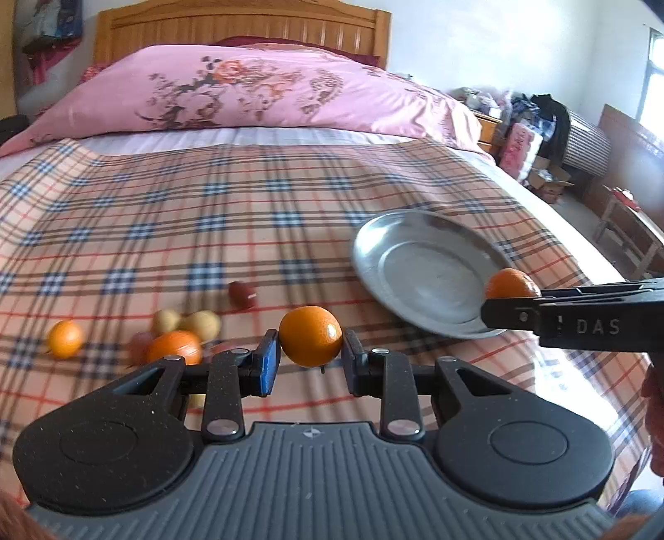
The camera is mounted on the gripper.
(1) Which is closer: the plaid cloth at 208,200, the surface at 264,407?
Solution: surface at 264,407
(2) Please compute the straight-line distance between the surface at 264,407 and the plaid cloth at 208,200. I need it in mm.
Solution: 317
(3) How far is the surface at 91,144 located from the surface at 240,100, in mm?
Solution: 434
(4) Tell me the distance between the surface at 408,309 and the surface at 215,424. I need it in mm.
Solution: 261
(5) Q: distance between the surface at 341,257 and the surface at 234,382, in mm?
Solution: 282
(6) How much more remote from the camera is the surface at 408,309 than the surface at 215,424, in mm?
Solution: 235
